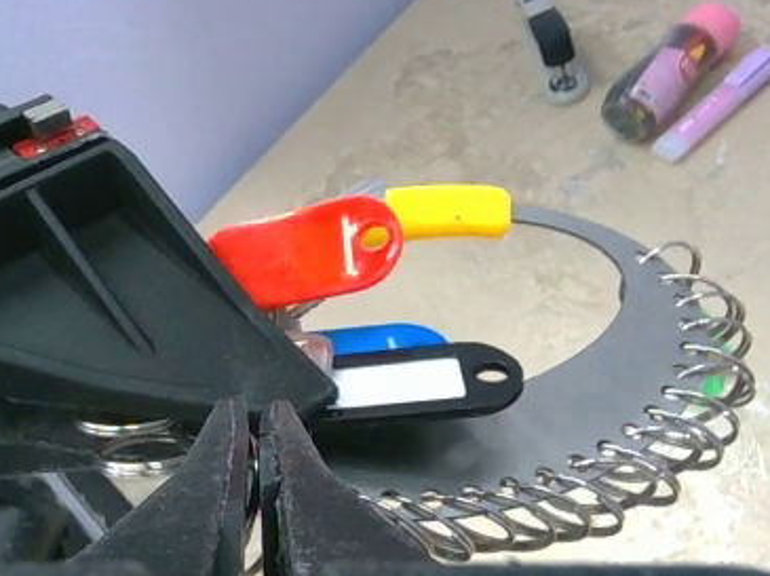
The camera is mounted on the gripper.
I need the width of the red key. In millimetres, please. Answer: 20 millimetres
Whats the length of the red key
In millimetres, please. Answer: 36 millimetres
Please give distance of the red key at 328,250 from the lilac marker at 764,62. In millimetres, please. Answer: 608 millimetres
